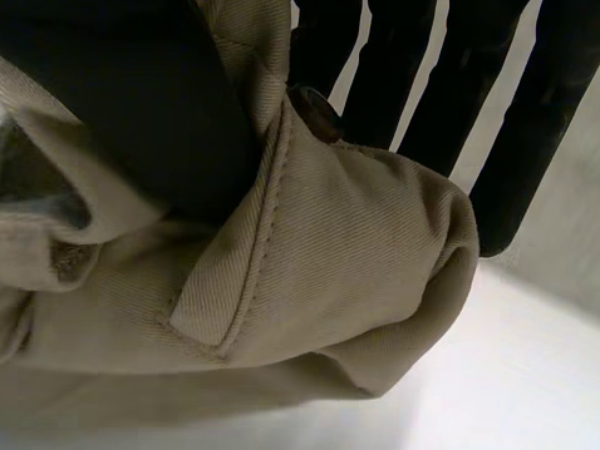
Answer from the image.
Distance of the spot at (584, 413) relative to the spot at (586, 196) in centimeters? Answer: about 28.1 centimetres
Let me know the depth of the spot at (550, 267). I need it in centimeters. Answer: about 57.8 centimetres
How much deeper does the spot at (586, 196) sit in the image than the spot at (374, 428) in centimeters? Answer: about 27.8 centimetres
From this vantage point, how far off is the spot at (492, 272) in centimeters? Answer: about 59.9 centimetres
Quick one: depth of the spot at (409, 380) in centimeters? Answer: about 31.9 centimetres
